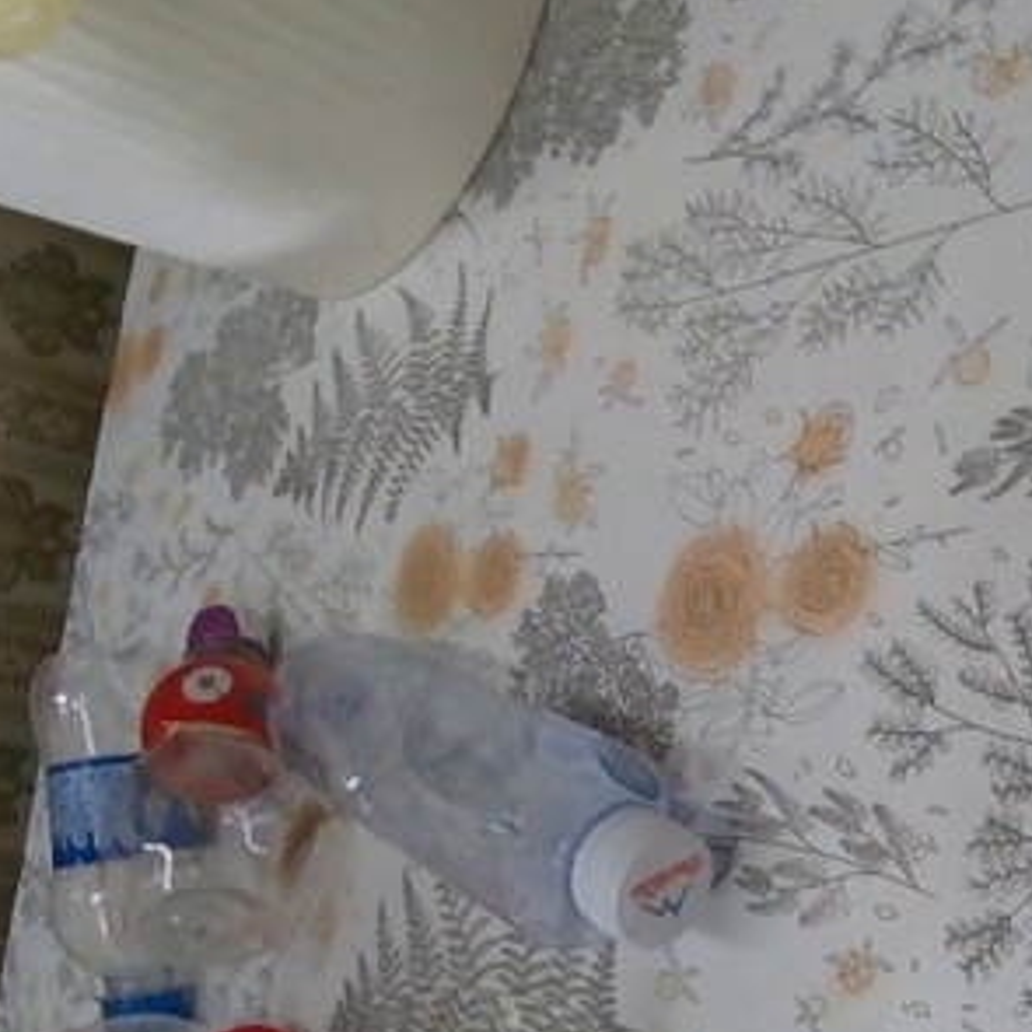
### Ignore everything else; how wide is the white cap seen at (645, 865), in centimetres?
3.2cm.

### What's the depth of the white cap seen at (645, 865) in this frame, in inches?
12.9in.

